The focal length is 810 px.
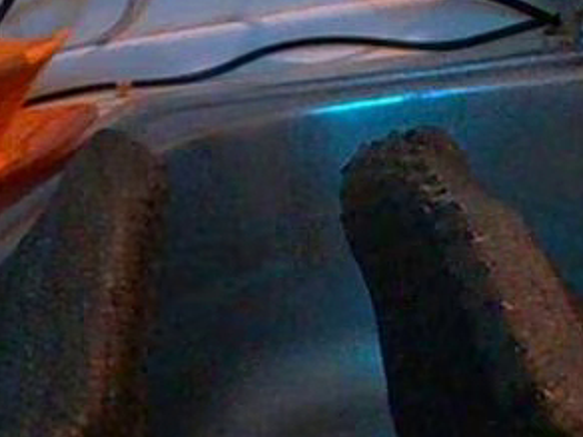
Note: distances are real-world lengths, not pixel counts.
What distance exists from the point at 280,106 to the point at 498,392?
393mm

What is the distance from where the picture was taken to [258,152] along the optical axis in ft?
1.460

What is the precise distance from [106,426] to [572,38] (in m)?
0.427

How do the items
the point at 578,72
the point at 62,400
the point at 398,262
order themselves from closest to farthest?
the point at 62,400 < the point at 398,262 < the point at 578,72

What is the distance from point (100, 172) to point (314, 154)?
0.363 meters

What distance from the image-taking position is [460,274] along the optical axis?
0.077m

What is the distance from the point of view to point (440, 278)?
0.264 feet

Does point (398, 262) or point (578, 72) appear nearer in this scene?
point (398, 262)

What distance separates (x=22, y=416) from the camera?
6.0cm

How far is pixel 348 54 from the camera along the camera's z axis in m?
0.512

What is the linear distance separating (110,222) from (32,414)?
2.4 centimetres

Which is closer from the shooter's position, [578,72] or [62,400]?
[62,400]

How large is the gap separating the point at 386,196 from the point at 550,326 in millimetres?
30

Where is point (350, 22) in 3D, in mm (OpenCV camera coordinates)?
(37, -126, 508)

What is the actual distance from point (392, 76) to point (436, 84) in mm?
31

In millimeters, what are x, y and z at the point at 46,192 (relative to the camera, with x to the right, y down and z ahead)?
(-115, -12, 369)

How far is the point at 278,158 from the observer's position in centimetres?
44.8

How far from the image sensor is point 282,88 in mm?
473

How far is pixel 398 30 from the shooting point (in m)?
0.499

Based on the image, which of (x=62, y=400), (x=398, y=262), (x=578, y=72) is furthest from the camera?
(x=578, y=72)

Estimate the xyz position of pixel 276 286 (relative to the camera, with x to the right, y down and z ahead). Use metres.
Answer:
(-0.010, 0.037, 0.462)

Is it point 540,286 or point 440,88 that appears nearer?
point 540,286

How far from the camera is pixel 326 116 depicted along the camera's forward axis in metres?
0.444
